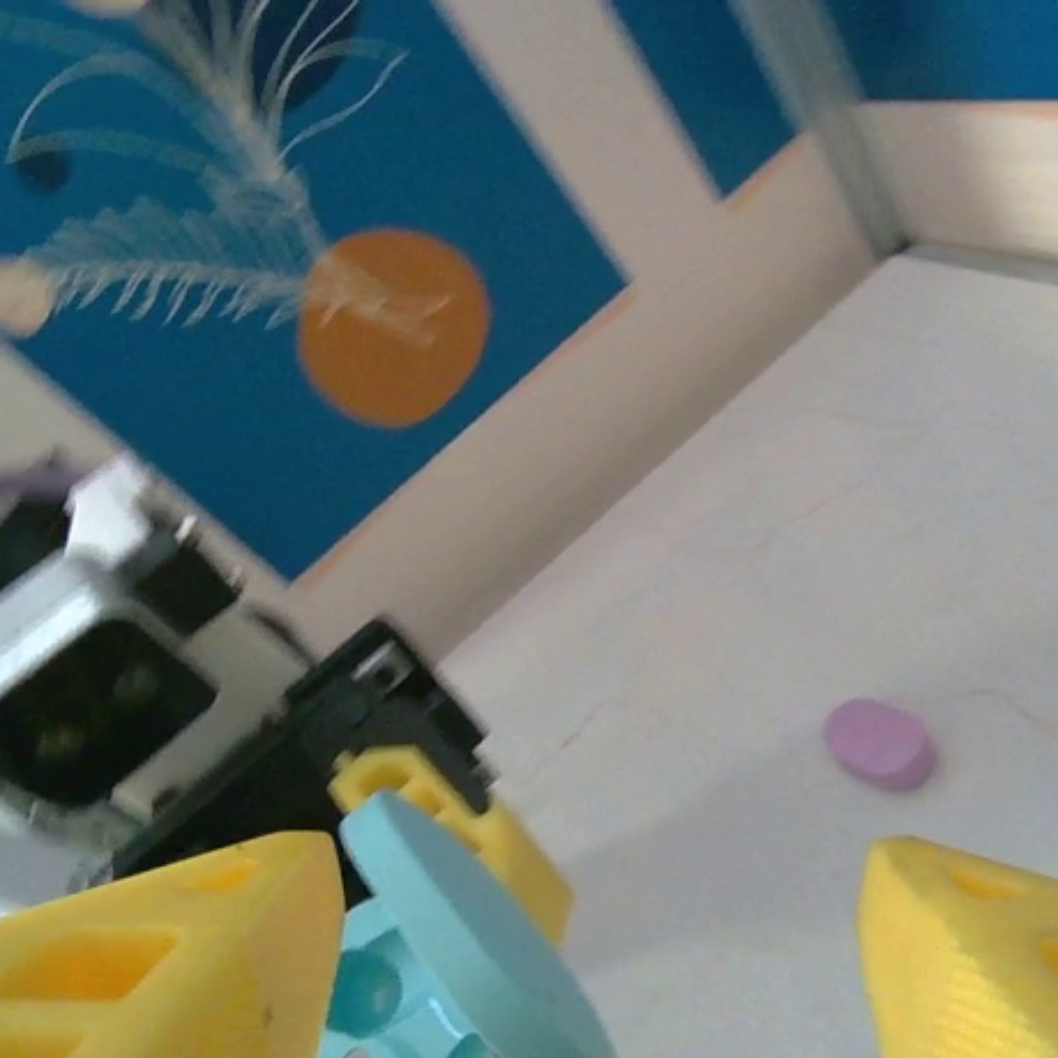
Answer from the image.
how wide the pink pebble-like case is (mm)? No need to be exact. 42 mm
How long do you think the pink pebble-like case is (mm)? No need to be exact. 61 mm
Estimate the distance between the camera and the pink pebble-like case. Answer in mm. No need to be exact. 490 mm
